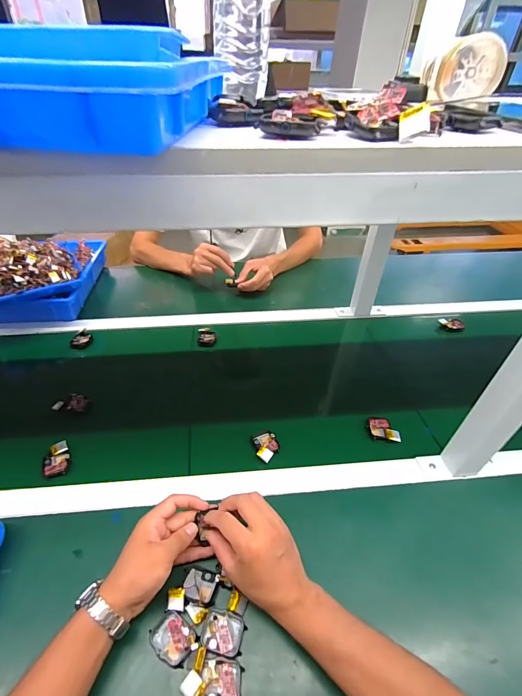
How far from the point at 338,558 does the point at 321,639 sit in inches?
4.31

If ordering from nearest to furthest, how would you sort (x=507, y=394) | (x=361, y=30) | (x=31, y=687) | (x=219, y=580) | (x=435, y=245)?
(x=31, y=687) < (x=219, y=580) < (x=507, y=394) < (x=361, y=30) < (x=435, y=245)

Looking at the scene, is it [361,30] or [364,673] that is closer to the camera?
[364,673]

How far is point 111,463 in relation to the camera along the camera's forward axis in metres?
0.54

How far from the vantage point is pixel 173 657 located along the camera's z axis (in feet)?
1.07

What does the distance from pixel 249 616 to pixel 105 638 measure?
15.1 cm

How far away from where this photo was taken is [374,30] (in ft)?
6.48

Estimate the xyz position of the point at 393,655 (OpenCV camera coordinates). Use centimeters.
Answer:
(12.1, 28.4, 29.9)

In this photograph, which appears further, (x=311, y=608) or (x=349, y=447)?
(x=349, y=447)

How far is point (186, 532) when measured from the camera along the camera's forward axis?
382 millimetres

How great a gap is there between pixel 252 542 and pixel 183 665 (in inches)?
5.78

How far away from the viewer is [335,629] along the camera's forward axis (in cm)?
31.4

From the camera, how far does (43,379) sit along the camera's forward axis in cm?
78.1

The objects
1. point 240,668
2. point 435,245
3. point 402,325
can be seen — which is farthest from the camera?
point 435,245

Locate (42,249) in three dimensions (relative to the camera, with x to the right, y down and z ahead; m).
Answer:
(-0.526, -0.231, 0.817)

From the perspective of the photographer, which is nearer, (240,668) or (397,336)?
(240,668)

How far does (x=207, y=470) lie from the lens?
514mm

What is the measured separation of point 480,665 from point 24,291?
916mm

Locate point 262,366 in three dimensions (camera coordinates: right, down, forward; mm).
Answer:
(1, 72, 1212)

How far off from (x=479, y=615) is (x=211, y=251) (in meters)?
0.81

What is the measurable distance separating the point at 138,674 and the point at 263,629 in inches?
5.28

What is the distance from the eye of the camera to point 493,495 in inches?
18.43

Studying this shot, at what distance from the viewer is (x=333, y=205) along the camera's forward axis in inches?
11.41
